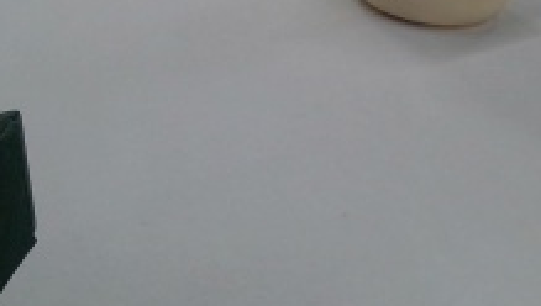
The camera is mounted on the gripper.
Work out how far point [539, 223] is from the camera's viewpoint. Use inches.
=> The camera is 8.1in from point [539, 223].
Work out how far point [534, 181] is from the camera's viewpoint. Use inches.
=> The camera is 8.9in from point [534, 181].
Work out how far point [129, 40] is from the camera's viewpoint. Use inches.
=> The camera is 11.5in from point [129, 40].
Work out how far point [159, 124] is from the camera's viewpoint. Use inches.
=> The camera is 9.2in from point [159, 124].
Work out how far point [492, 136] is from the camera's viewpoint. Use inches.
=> The camera is 9.7in from point [492, 136].
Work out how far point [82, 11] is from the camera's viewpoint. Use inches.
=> The camera is 12.5in from point [82, 11].
